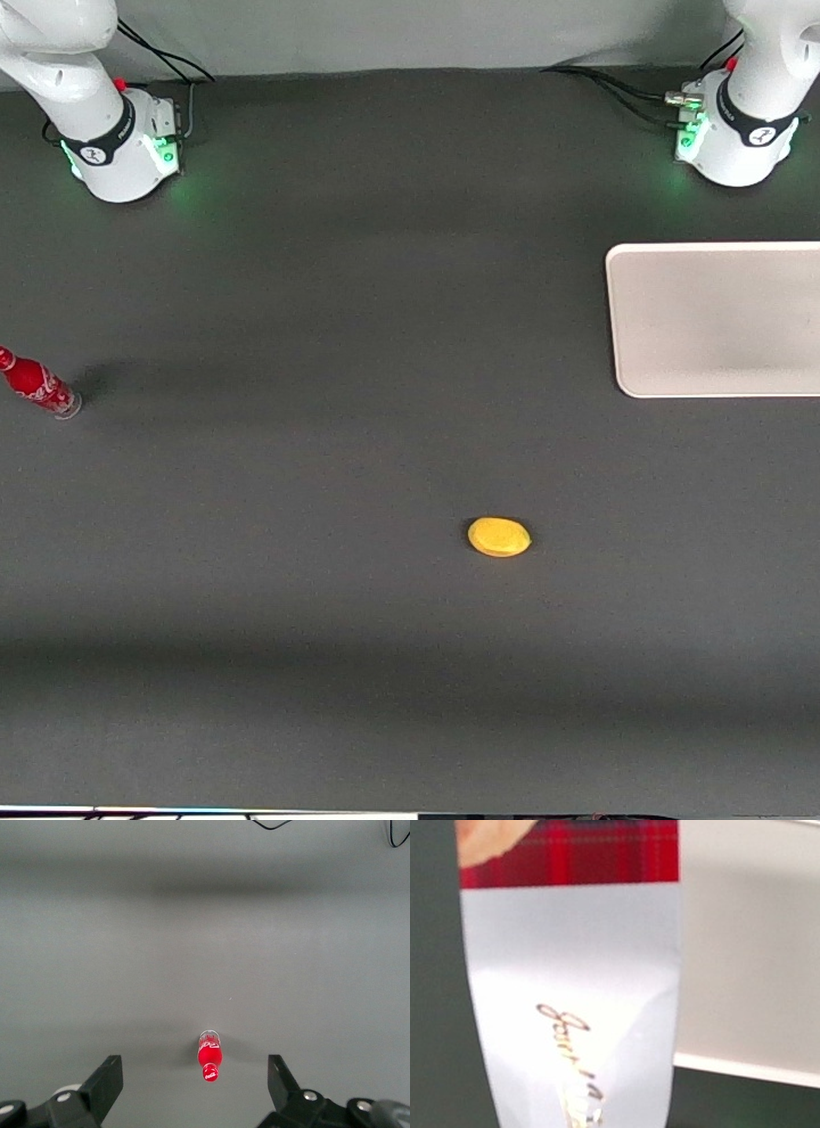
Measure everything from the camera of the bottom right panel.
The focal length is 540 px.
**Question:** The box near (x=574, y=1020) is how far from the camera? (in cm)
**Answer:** 8.8 cm

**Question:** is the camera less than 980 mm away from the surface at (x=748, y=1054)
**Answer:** yep

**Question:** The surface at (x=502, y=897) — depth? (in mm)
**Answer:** 85 mm

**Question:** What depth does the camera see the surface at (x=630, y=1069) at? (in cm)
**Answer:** 9.1 cm

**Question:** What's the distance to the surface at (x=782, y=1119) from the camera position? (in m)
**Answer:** 0.546 m

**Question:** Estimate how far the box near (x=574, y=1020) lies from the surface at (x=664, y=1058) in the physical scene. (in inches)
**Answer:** 0.7 in

